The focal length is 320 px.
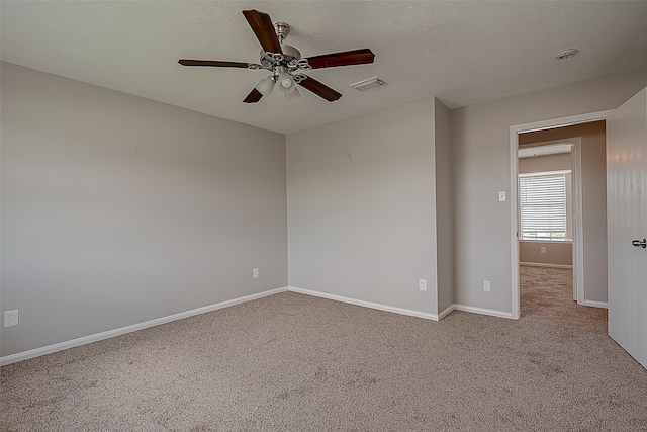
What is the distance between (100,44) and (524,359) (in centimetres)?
393

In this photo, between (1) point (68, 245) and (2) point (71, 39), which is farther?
(1) point (68, 245)

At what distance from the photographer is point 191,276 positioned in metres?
3.75

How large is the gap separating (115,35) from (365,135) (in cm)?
266

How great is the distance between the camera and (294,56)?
80.0 inches

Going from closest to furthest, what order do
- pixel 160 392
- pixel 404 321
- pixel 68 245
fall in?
pixel 160 392
pixel 68 245
pixel 404 321

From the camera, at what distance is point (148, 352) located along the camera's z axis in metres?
2.72

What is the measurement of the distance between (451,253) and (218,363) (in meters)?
2.73

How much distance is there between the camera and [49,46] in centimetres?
234

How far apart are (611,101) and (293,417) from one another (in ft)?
12.3

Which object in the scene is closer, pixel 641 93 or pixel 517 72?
pixel 641 93

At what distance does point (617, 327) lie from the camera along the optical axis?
273 centimetres

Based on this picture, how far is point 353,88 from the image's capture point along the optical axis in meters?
3.16

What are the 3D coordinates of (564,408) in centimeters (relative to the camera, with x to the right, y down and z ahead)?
(140, 112, 187)

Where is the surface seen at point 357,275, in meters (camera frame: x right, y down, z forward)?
(0.43, 0.76, 4.11)

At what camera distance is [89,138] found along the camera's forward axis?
2.99 m

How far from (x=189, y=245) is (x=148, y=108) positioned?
60.6 inches

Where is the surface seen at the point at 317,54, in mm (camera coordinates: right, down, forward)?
(-43, -1248, 2480)

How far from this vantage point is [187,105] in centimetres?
361

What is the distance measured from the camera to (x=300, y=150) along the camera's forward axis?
4.76 meters

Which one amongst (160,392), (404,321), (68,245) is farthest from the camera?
(404,321)

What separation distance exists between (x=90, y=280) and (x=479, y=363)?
3.42 metres

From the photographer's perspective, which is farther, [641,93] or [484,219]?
[484,219]
